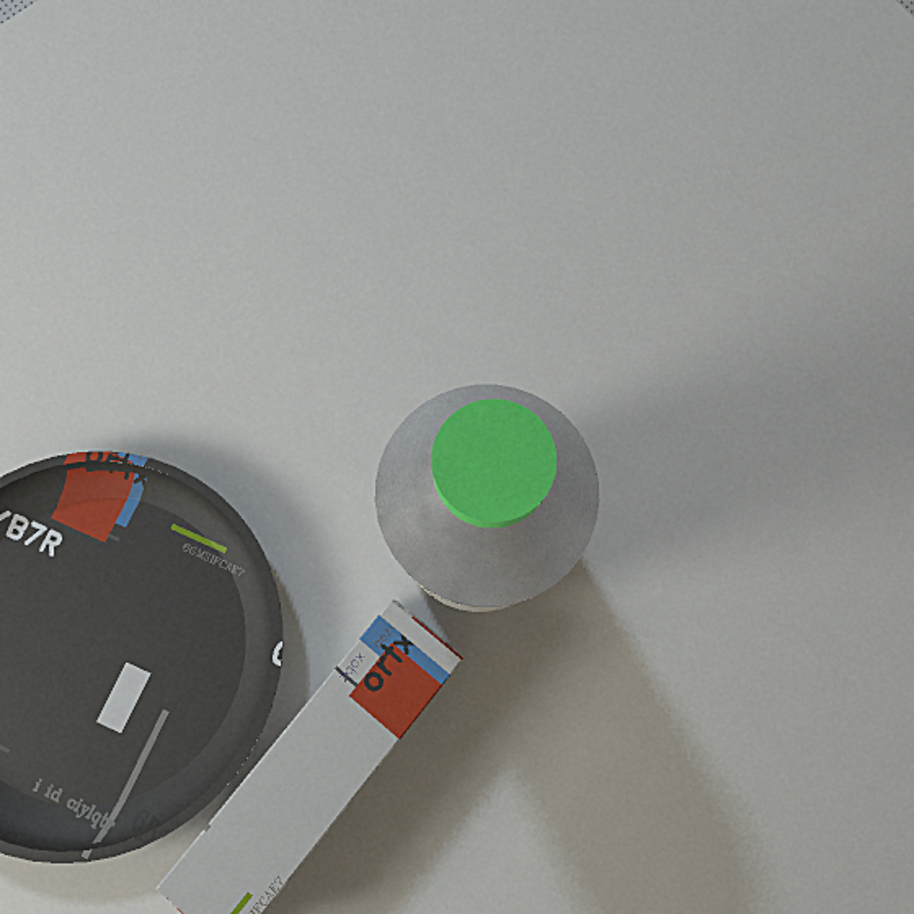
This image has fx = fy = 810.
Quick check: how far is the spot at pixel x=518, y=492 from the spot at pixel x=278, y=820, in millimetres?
179
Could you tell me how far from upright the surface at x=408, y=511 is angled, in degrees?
33
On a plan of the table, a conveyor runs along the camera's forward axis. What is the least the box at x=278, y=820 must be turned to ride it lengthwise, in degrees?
40
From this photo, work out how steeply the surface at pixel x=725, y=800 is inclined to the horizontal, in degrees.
0
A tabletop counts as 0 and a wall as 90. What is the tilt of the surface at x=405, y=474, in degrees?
57
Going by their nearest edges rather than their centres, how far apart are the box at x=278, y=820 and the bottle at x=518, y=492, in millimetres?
10
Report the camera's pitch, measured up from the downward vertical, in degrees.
12
